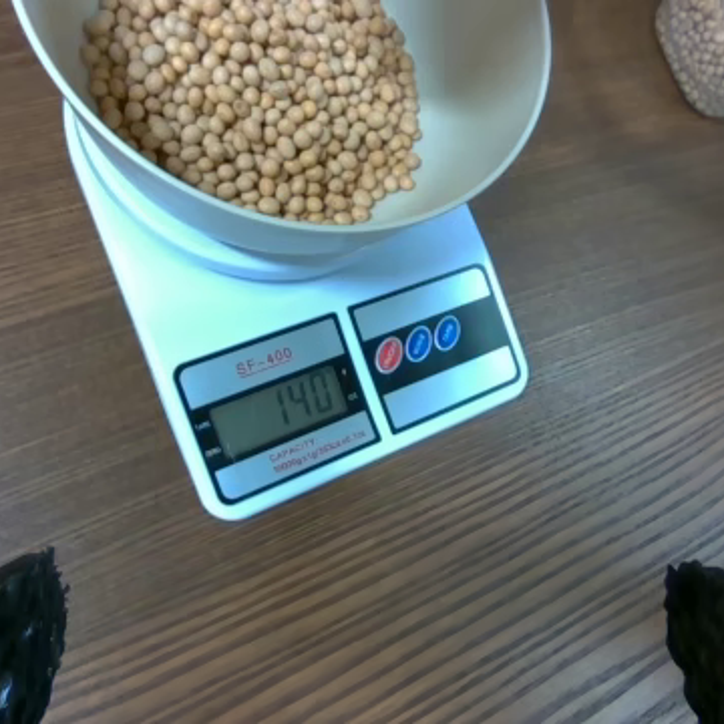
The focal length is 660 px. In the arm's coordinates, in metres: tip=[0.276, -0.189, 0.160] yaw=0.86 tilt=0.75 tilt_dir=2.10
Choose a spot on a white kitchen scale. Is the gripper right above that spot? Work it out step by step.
White kitchen scale: pixel (324, 354)
Spot straight below the gripper: (249, 548)
Offset right in the image ~ 0.023 m
Offset up in the image ~ 0.076 m
Image right, in the arm's axes = (cos(yaw), sin(yaw)) = (cos(0.86), sin(0.86)) = (0.652, 0.758)
Image up, in the arm's axes = (-sin(yaw), cos(yaw)) = (-0.758, 0.652)
Move = offset right * image right + offset up * image up = 0.023 * (0.652, 0.758) + 0.076 * (-0.758, 0.652) = (-0.043, 0.067) m
New position = tip + move = (0.276, -0.189) + (-0.043, 0.067) = (0.233, -0.122) m
Length of the move = sqrt((-0.043)**2 + 0.067**2) = 0.080 m
Lined up (within 0.02 m)? 0.080 >= 0.02, so no
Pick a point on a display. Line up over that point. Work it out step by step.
Display: pixel (280, 411)
Spot straight below the gripper: (249, 548)
Offset right in the image ~ 0.007 m
Offset up in the image ~ 0.053 m
Image right, in the arm's axes = (cos(yaw), sin(yaw)) = (cos(0.86), sin(0.86)) = (0.652, 0.758)
Image up, in the arm's axes = (-sin(yaw), cos(yaw)) = (-0.758, 0.652)
Move = offset right * image right + offset up * image up = 0.007 * (0.652, 0.758) + 0.053 * (-0.758, 0.652) = (-0.036, 0.040) m
New position = tip + move = (0.276, -0.189) + (-0.036, 0.040) = (0.240, -0.149) m
Length of the move = sqrt((-0.036)**2 + 0.040**2) = 0.054 m
Lined up before the move (within 0.02 m)? 0.054 >= 0.02, so no
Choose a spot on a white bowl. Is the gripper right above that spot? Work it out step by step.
White bowl: pixel (475, 39)
Spot straight below the gripper: (249, 548)
Offset right in the image ~ 0.067 m
Offset up in the image ~ 0.192 m
Image right, in the arm's axes = (cos(yaw), sin(yaw)) = (cos(0.86), sin(0.86)) = (0.652, 0.758)
Image up, in the arm's axes = (-sin(yaw), cos(yaw)) = (-0.758, 0.652)
Move = offset right * image right + offset up * image up = 0.067 * (0.652, 0.758) + 0.192 * (-0.758, 0.652) = (-0.102, 0.176) m
New position = tip + move = (0.276, -0.189) + (-0.102, 0.176) = (0.174, -0.013) m
Length of the move = sqrt((-0.102)**2 + 0.176**2) = 0.203 m
Lined up (within 0.02 m)? 0.203 >= 0.02, so no
